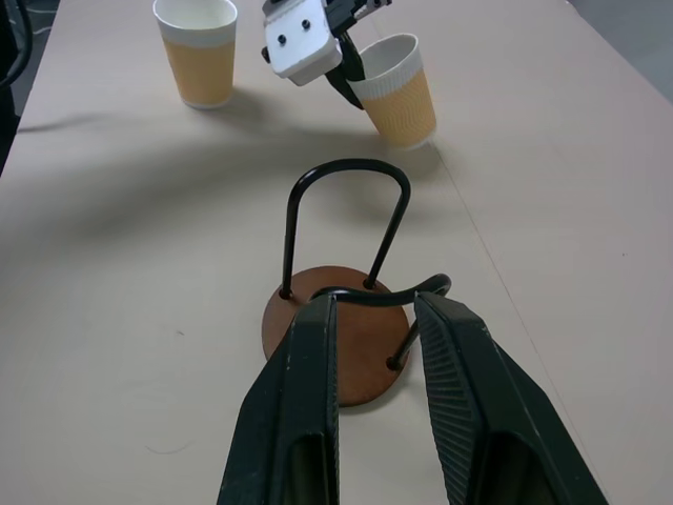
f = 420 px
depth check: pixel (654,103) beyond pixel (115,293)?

yes

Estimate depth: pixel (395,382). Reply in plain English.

The camera is separated from pixel (395,382) by 28.8 cm.

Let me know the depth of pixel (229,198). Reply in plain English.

The range from the camera to pixel (229,198) is 36.7 cm.

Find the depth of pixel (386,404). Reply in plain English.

The depth of pixel (386,404) is 27.9 cm.

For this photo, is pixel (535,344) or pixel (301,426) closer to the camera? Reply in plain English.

Weighing pixel (535,344) against pixel (301,426) for camera distance, the nearer is pixel (301,426).

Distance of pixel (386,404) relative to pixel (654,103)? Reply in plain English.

Taking depth into account, pixel (654,103) and pixel (386,404) are 60.8 cm apart.

